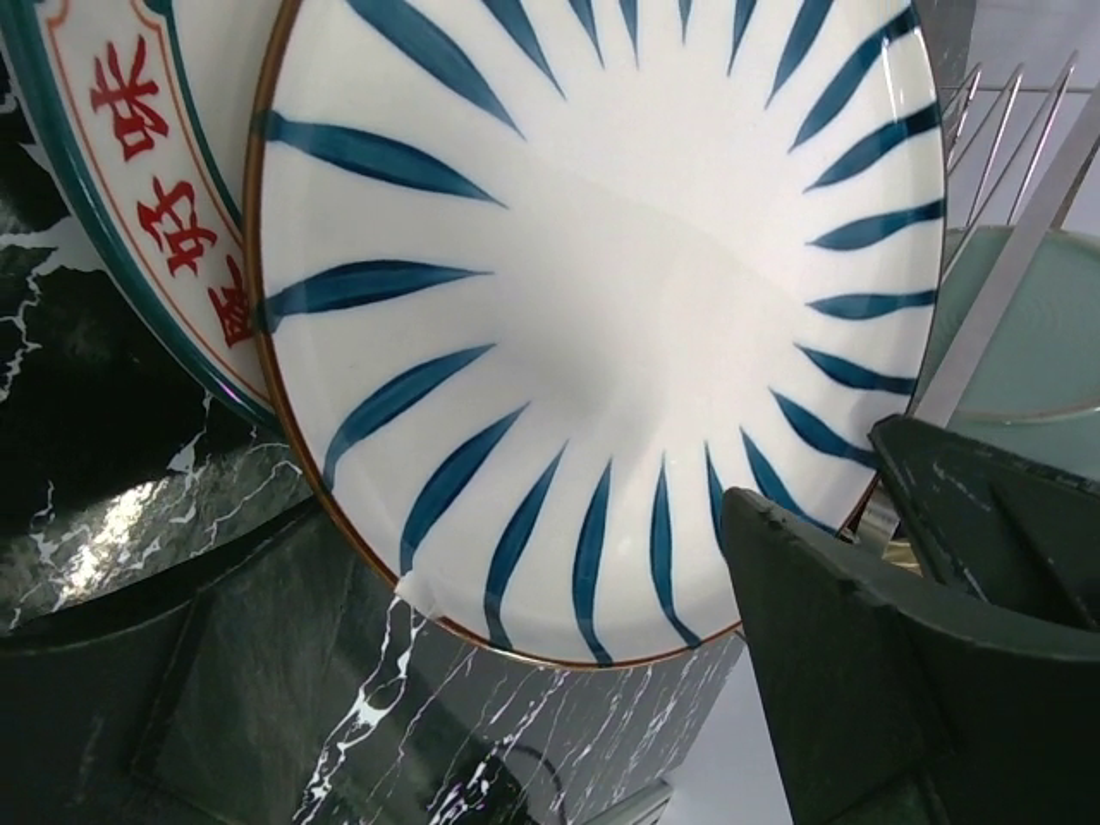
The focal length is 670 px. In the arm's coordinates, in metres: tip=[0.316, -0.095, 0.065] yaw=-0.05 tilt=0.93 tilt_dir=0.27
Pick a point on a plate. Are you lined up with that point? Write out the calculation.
Plate: at (593, 262)
Going straight down, the gripper lands at: (484, 472)
Error right in the picture ≈ 0.042 m
Error up in the picture ≈ 0.039 m
Picture right, in the arm's axes = (cos(yaw), sin(yaw)) = (cos(-0.05), sin(-0.05)) = (0.999, -0.050)
Picture up, in the arm's axes = (-sin(yaw), cos(yaw)) = (0.050, 0.999)
Move = error right · picture right + error up · picture up = 0.042 · (0.999, -0.050) + 0.039 · (0.050, 0.999) = (0.044, 0.037) m
New position = tip + move = (0.316, -0.095) + (0.044, 0.037) = (0.360, -0.058) m
Length of the move = √(0.044² + 0.037²) = 0.057 m
Lined up (within 0.02 m)? 0.057 ≥ 0.02, so no
